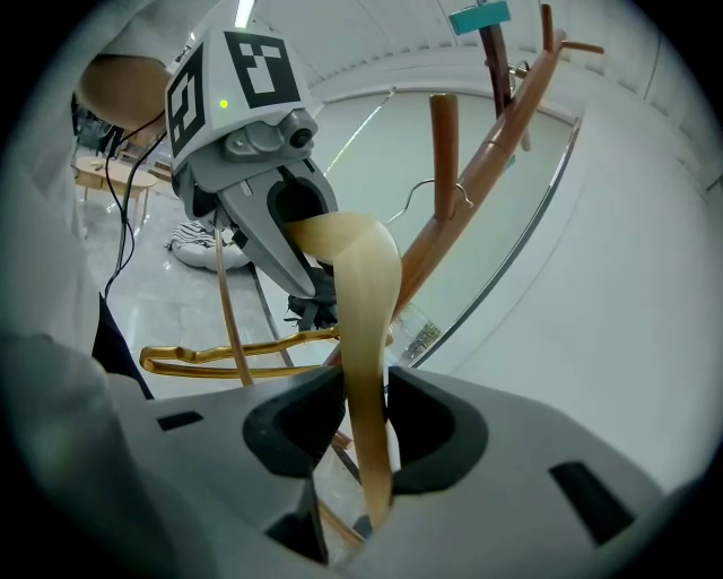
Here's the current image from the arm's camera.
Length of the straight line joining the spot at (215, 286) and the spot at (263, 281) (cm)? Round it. Just about 46 cm.
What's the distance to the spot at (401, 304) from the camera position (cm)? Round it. Around 17 cm.
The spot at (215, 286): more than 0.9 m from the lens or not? yes
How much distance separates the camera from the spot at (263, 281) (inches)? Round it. Roughly 62 in from the viewpoint.
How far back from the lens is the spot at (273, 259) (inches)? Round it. I'd say 4 in.
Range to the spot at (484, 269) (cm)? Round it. Roughly 73 cm from the viewpoint.
